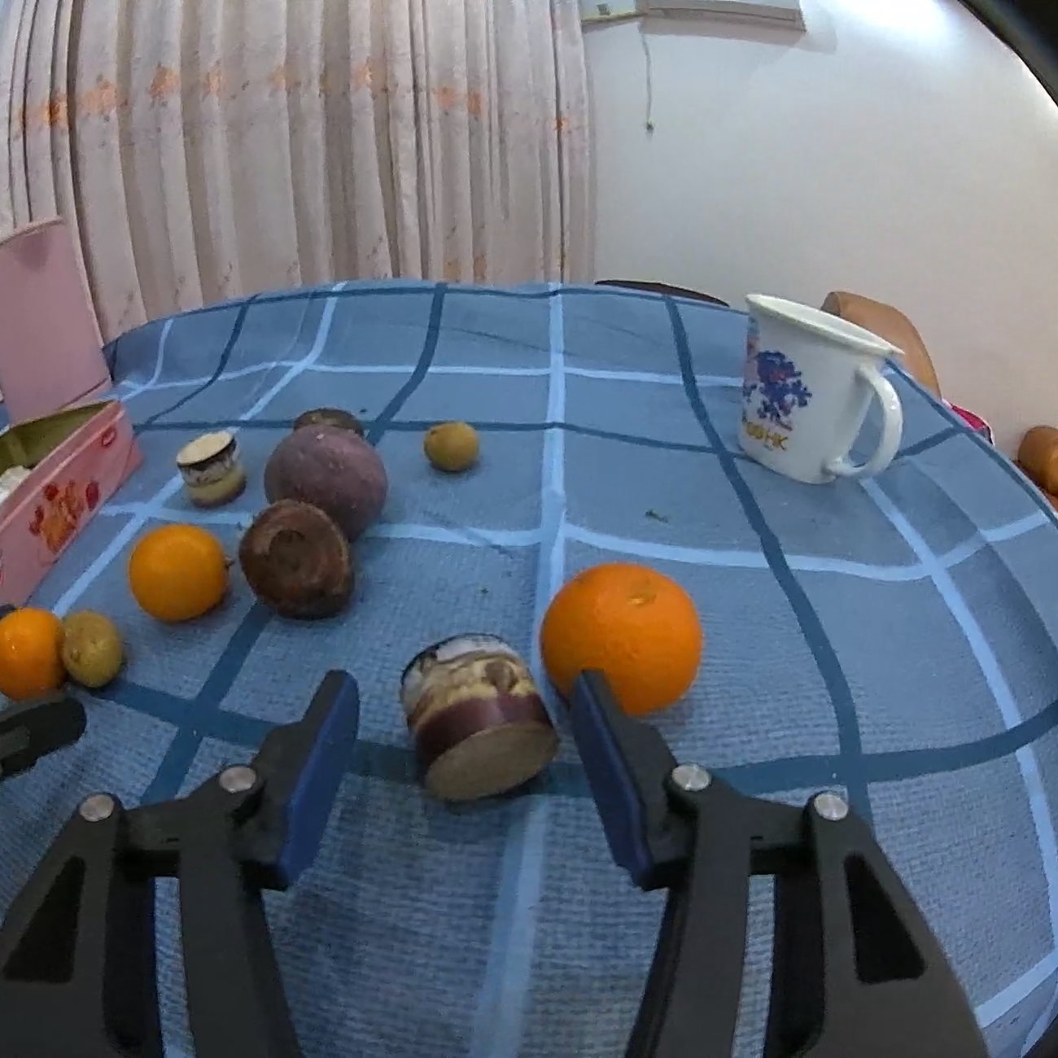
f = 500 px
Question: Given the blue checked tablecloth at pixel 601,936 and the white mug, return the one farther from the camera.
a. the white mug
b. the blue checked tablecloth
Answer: a.

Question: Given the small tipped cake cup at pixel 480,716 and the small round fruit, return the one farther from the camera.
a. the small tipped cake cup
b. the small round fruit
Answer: b.

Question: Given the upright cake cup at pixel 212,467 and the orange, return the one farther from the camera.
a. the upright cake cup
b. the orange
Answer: a.

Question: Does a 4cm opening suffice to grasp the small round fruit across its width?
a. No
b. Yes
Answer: b.

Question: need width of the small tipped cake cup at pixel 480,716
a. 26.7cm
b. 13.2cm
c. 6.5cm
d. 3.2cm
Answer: d.

